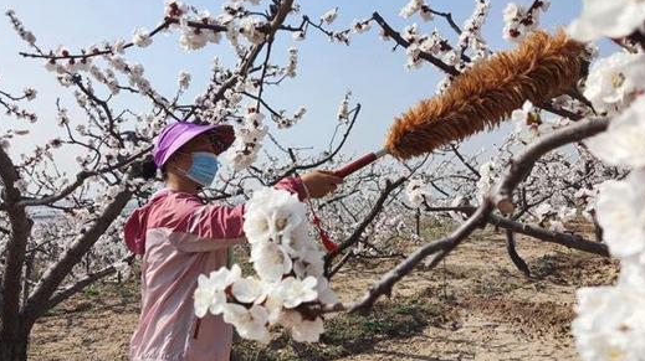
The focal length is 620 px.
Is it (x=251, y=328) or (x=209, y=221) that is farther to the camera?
(x=209, y=221)

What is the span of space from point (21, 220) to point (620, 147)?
4480 mm

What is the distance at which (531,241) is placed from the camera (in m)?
14.2

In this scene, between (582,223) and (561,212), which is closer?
(561,212)

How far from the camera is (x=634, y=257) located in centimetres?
79

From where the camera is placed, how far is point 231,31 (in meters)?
3.56

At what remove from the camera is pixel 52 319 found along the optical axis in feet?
29.0

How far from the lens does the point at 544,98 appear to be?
1.47m

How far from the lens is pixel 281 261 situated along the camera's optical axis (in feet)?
4.57

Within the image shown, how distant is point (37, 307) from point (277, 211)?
3.91 m

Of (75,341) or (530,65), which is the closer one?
(530,65)

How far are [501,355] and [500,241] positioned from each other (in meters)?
8.37

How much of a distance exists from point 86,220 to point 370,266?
258 inches

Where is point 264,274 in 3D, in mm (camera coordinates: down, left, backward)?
(210, 130, -1364)

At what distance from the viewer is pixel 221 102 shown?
19.9 feet

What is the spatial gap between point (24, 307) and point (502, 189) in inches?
179

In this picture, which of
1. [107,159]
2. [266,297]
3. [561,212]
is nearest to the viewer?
[266,297]

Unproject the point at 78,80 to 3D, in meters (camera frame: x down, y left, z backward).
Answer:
(-0.88, 2.12, -5.28)

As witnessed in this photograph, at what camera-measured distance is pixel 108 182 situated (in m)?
5.96

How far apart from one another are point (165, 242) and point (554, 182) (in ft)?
41.7

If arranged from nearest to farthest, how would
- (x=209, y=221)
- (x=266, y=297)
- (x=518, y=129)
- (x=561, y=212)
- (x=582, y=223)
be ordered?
1. (x=266, y=297)
2. (x=518, y=129)
3. (x=209, y=221)
4. (x=561, y=212)
5. (x=582, y=223)

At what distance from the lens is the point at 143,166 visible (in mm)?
3067

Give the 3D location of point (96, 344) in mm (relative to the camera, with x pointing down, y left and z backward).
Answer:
(2037, 2808, -7495)
